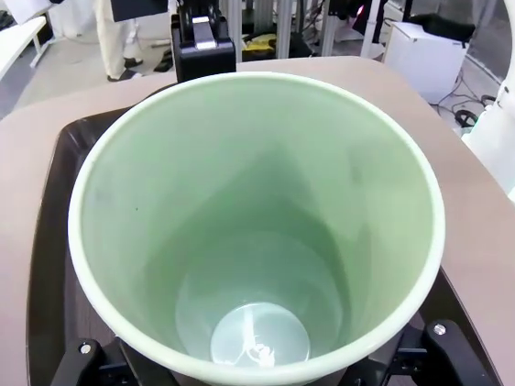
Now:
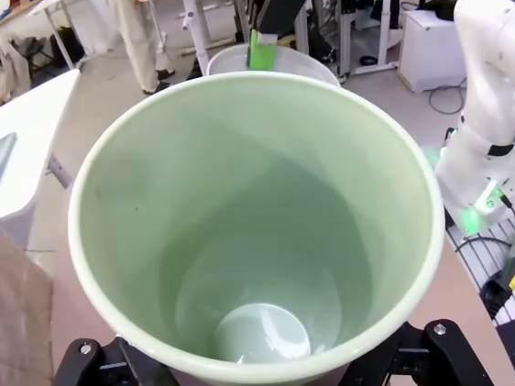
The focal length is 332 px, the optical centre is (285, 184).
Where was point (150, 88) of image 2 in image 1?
[115, 74]
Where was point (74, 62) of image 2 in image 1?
[41, 44]
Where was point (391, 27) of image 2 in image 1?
[373, 40]
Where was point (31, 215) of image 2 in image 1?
out of view
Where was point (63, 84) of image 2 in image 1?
[25, 30]
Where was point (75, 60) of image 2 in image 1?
[43, 41]
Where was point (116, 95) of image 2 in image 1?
[79, 80]
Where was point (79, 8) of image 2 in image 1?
out of view
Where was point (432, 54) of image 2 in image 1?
[416, 68]
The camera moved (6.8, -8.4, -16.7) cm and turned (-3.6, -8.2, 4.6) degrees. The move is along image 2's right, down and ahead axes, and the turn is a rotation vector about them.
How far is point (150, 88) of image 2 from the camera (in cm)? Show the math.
Same point in image 1: (115, 74)
Lens distortion: too large to triangulate
Estimated depth ≈ 222.1 cm
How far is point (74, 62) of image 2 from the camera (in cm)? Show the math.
Same point in image 1: (41, 44)
Lens distortion: too large to triangulate
Estimated depth ≈ 283.8 cm
